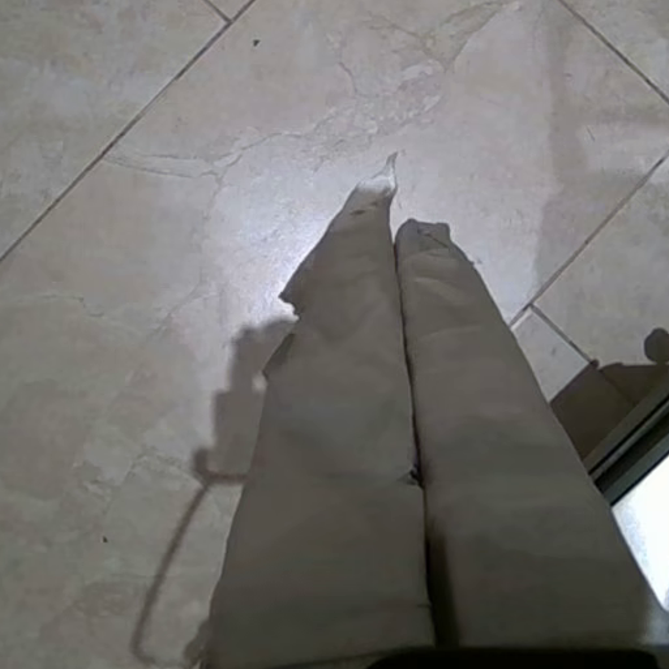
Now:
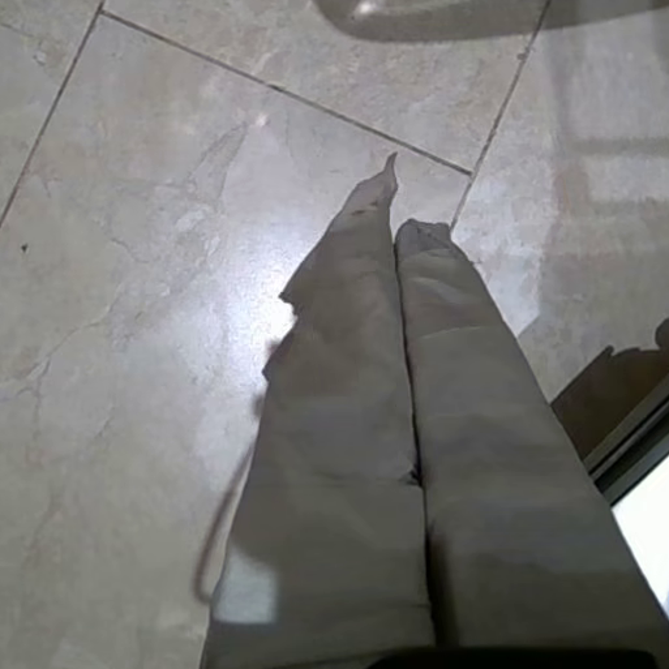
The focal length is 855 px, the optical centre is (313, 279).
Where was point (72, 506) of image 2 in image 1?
[215, 297]
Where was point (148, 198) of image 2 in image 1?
[385, 38]
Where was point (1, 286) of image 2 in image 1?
[221, 70]
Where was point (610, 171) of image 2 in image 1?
out of view
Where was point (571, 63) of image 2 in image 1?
out of view
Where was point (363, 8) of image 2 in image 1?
out of view
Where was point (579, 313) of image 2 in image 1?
out of view
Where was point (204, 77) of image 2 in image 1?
out of view
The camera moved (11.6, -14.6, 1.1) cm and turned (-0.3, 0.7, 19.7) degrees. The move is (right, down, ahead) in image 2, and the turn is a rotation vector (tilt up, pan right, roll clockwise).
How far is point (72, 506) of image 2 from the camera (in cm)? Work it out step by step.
Match in image 1: (215, 297)
Lens distortion: small
Without the rotation = (215, 297) rotated by (0.3, -0.7, -19.7) degrees = (216, 326)
Shift in y = 326 - 506 = -180 px
Pixels from centre = 326 - 279 = 47 px
Depth = (focal length · move down - pixels from centre · move ahead) / shift = (855 · (-14.6) - 47 · 1.1) / (-180) = (-12483 - 51.7) / (-180) = -12534.7 / (-180) = 69.6 cm
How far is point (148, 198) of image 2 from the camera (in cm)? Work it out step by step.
Match in image 1: (385, 38)
Lens distortion: small
Without the rotation = (385, 38) rotated by (0.3, -0.7, -19.7) degrees = (289, 25)
Shift in y = 25 - 198 = -173 px
Pixels from centre = 25 - 279 = -254 px
Depth = (focal length · move down - pixels from centre · move ahead) / shift = (855 · (-14.6) - (-254) · 1.1) / (-173) = (-12483 - (-279.4)) / (-173) = -12203.6 / (-173) = 70.5 cm
